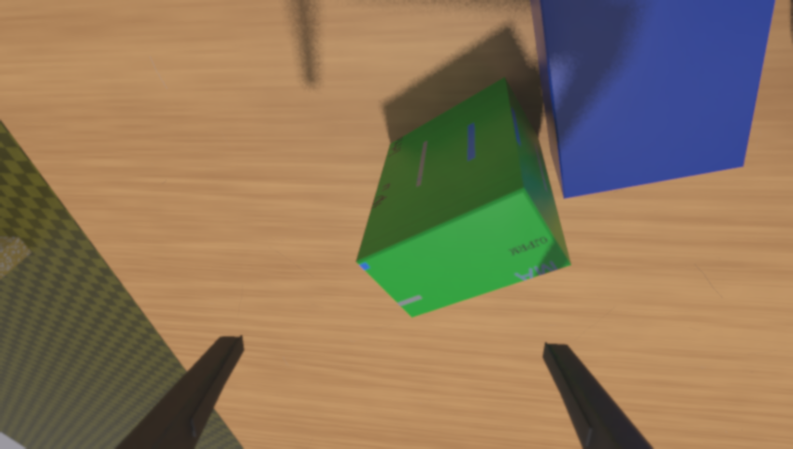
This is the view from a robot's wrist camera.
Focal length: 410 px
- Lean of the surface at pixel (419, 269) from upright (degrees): 90
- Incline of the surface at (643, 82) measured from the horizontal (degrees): 0
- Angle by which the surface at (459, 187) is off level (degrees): 90
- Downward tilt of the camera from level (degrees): 49
